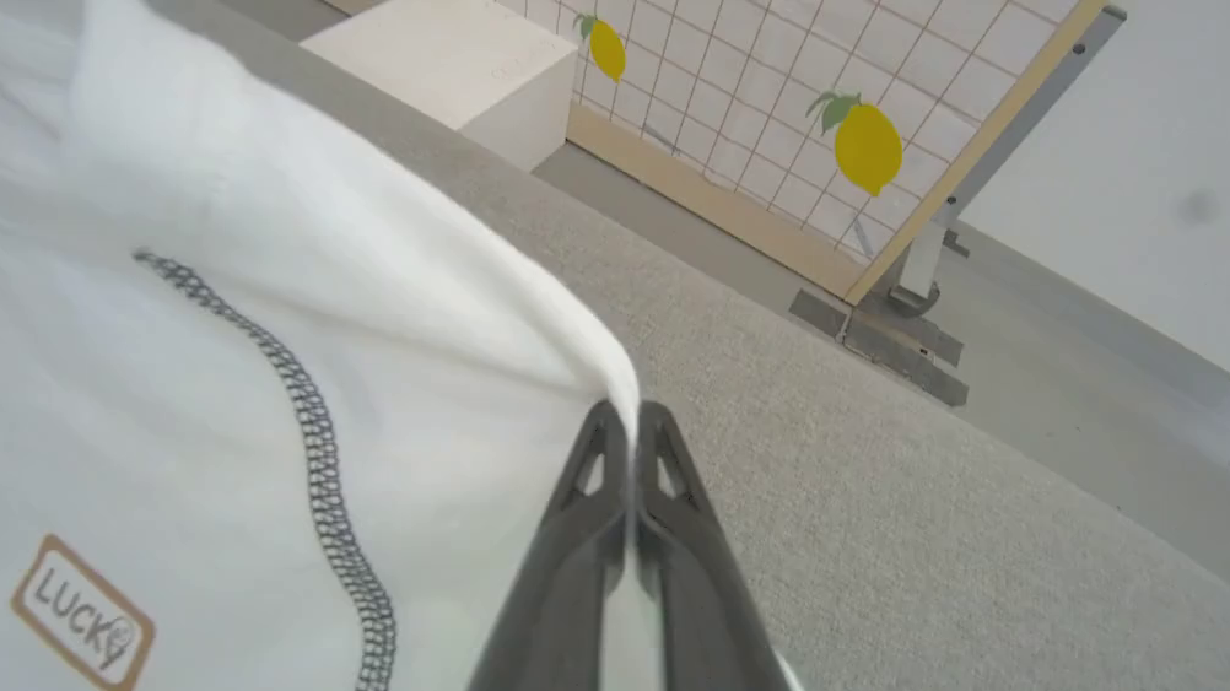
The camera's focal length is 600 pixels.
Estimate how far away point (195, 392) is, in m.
0.158
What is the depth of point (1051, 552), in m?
0.246
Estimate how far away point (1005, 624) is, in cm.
22.0
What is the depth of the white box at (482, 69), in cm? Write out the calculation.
True span ≈ 27.1 cm
Edges: (372, 7), (567, 117)
Span in pixels = √((567 − 372)² + (117 − 7)²) = 224 px
Depth = focal length × true span / span in pixels = 600 × 27.1 / 224 = 72.6 cm
